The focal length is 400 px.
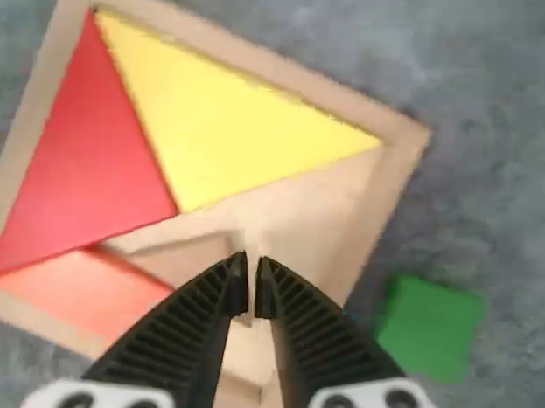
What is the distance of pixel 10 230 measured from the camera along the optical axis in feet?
0.433

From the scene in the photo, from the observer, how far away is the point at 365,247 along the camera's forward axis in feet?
0.460

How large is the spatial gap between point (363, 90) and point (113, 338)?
12.3 cm

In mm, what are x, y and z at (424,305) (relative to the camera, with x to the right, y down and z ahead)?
(54, 36, 143)

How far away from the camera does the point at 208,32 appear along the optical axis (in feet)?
0.411

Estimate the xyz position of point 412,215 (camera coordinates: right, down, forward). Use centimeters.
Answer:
(5.1, 0.4, 14.6)

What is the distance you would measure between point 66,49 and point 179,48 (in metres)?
0.036

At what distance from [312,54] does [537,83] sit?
80mm

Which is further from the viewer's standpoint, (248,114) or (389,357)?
(248,114)

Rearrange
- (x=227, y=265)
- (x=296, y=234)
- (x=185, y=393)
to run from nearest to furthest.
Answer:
(x=185, y=393)
(x=227, y=265)
(x=296, y=234)

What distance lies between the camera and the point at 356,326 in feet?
0.314

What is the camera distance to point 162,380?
7.8 cm

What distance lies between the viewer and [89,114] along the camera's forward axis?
12.9cm

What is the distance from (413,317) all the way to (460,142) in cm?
6.5

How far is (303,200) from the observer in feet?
0.461

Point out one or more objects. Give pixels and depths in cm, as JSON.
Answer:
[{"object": "yellow triangle", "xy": [230, 137], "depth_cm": 13.1}, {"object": "bare tray floor", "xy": [317, 211], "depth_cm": 14.1}, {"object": "red triangle", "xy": [90, 159], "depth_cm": 13.0}, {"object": "green square", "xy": [428, 328], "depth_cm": 14.5}]

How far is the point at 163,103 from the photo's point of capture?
12.9 centimetres

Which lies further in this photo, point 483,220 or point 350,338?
point 483,220
